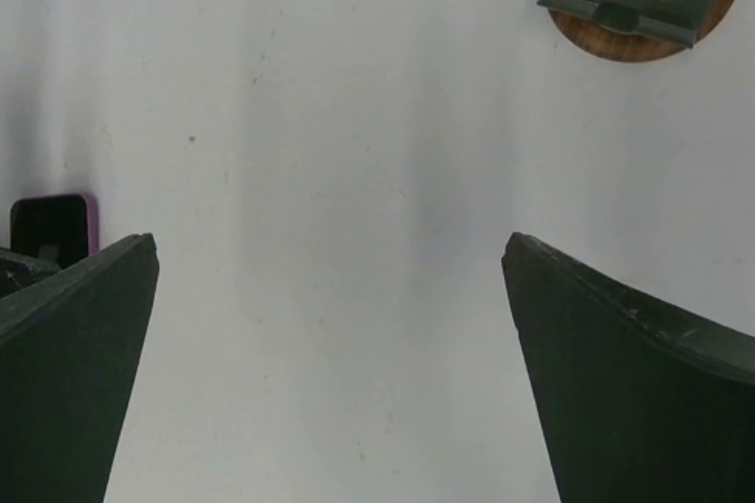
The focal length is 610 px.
For a narrow frame that holds only half the photo, right or left, which half should go in so the phone at (x=56, y=228) is excluded?
Right.
Would a sideways shift to the camera's right take the gripper toward or away from the phone at (x=56, y=228)?
Away from.
